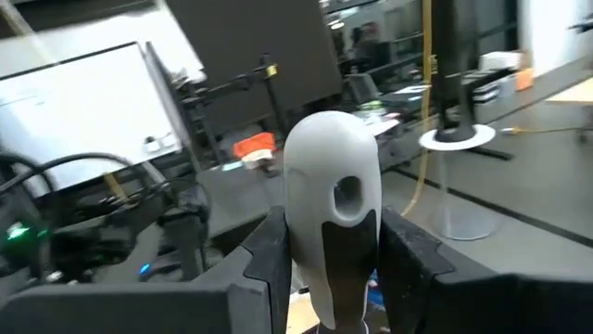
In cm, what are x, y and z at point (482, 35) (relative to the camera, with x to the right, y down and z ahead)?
(264.6, -194.2, 436.1)

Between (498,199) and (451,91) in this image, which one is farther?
(498,199)

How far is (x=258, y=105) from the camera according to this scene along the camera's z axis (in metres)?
3.23

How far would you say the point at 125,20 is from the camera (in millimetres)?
2575

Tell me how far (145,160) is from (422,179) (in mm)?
2500

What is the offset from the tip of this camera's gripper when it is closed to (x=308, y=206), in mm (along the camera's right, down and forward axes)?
(-9, -8, -28)

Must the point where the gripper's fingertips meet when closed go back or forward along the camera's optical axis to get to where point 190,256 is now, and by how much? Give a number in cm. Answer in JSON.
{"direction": "forward", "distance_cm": 42.7}

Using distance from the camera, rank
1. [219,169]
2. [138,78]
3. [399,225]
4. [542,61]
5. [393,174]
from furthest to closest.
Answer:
[542,61], [393,174], [138,78], [219,169], [399,225]

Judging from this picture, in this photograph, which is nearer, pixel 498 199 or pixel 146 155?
pixel 498 199

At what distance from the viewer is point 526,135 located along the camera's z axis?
2.89m

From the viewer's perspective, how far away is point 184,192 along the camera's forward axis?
0.54 m

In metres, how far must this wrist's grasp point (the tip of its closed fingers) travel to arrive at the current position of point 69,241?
0.30

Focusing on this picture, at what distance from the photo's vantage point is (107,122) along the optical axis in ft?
8.15

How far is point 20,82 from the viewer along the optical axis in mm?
2286

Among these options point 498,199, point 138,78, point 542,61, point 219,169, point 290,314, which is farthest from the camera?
point 542,61

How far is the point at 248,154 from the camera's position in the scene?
128.2cm

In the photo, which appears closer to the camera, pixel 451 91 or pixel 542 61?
pixel 451 91

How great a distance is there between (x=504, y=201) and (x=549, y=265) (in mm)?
630

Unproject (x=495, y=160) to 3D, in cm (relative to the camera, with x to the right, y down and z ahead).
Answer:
(172.6, -7.0, 265.9)

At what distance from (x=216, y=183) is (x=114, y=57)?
1.94 meters

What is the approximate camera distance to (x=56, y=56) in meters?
2.49

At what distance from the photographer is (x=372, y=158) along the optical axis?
0.08m

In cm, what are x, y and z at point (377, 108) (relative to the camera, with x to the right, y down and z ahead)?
(58.5, -46.4, 232.5)

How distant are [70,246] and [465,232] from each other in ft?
7.03

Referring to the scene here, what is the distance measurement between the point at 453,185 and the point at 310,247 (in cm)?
271.9

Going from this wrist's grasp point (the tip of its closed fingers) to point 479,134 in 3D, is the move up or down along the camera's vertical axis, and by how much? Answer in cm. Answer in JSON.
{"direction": "up", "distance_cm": 20.8}

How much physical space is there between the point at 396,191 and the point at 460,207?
60.3 cm
